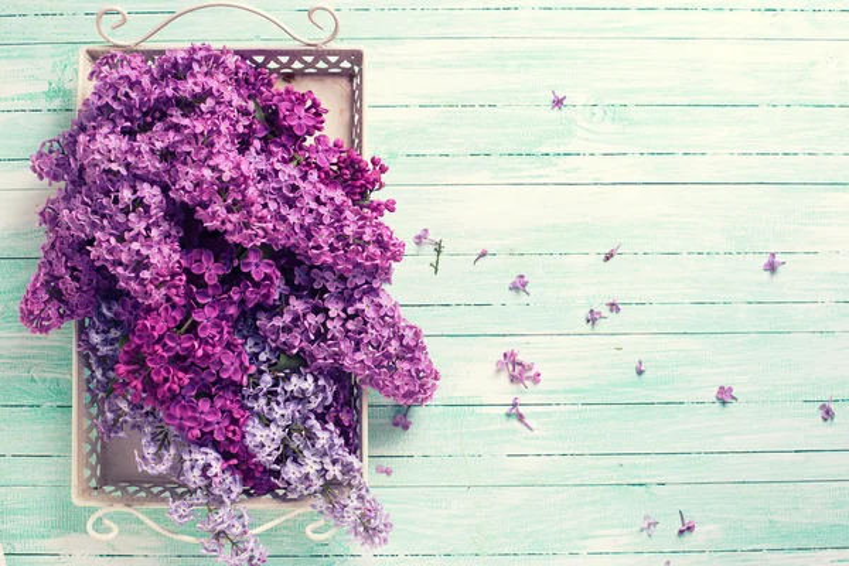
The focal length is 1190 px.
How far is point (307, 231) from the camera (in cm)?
91.7
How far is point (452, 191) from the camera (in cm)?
110.5
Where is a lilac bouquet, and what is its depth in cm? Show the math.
Pixel: (224, 287)
Endpoints: (139, 54), (364, 542)
Size in the image = √((364 − 139)² + (542 − 54)²) = 537 px
Actual size ≈ 42.0 cm
Depth = focal length × actual size ÷ size in the image = 1190 × 42.0 ÷ 537 = 93.1 cm
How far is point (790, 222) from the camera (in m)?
1.124
